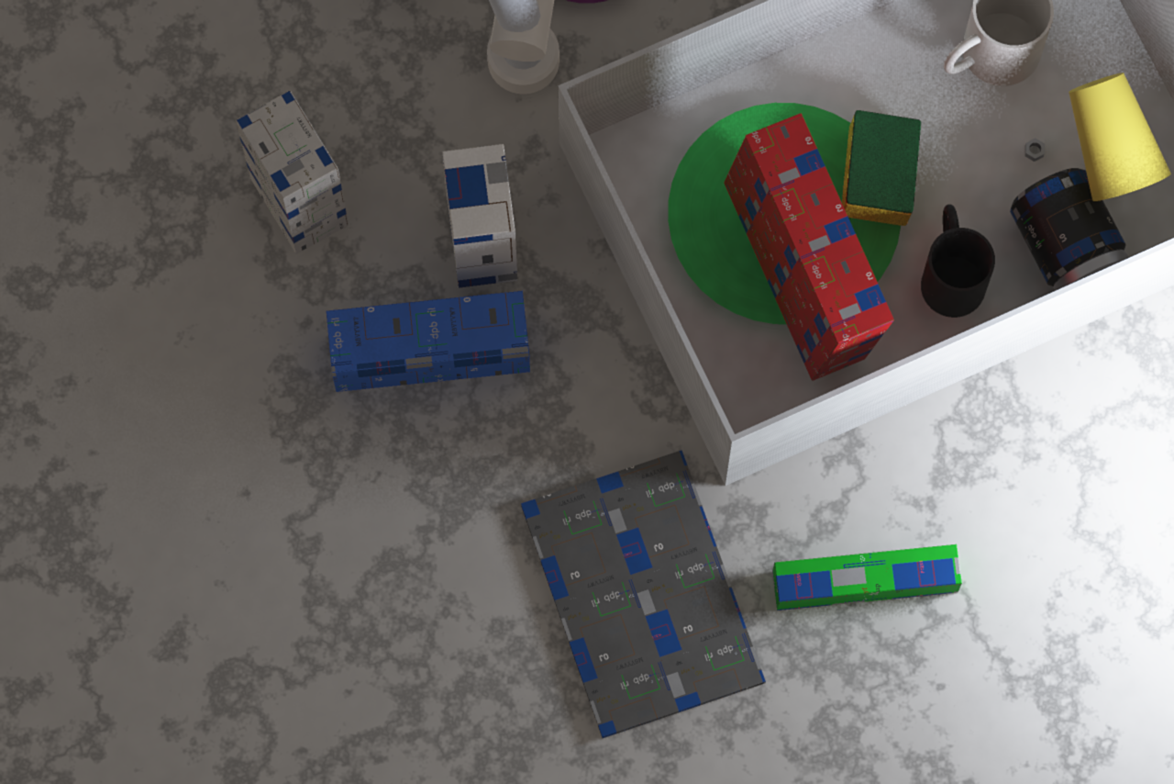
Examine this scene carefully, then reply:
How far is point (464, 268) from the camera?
381.7cm

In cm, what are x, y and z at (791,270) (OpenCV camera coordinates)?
(20.0, -11.9, 373.0)

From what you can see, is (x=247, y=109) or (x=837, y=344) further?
(x=247, y=109)

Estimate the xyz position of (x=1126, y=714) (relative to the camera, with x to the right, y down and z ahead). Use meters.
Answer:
(0.533, 0.318, 3.760)

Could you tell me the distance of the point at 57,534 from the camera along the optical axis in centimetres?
380.7

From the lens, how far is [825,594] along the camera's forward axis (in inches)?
147.59

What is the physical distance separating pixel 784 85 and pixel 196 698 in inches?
34.29

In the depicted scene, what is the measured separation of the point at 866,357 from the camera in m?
3.834

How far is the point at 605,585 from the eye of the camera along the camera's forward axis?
3.783 meters

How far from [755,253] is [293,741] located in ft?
2.213

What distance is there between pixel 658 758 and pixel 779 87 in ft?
2.334

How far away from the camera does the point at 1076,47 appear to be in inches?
155.38

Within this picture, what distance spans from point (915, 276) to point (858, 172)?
0.125 meters

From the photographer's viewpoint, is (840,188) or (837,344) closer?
(837,344)

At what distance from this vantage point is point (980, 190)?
390.4cm

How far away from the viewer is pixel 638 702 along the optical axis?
12.307 feet
